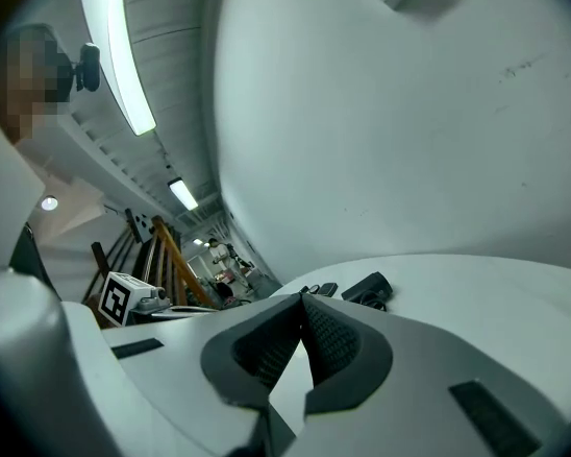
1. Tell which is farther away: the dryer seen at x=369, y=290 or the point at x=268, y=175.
Between the point at x=268, y=175 and the dryer seen at x=369, y=290, the one that lies farther from the camera is the point at x=268, y=175.
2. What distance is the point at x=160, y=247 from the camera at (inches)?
The distance from the camera to the point at x=160, y=247 is 86.0 inches.
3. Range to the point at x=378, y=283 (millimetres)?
The camera sees the point at x=378, y=283 at a depth of 329 millimetres.
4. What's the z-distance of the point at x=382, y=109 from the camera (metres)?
The distance between the lens and the point at x=382, y=109 is 0.263 metres.
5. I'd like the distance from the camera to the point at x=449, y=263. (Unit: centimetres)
The point at x=449, y=263 sits 26.3 centimetres from the camera.
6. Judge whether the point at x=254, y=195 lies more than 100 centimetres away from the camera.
Yep.
